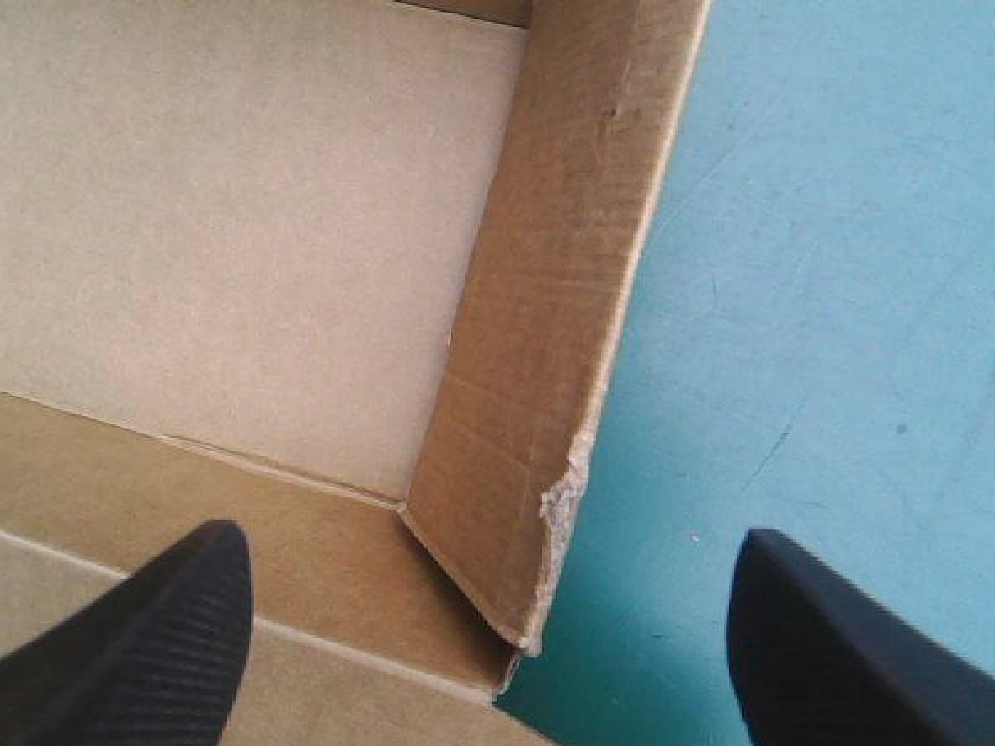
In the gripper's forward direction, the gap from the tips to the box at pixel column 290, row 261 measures 7.5 inches.
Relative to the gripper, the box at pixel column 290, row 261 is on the left.
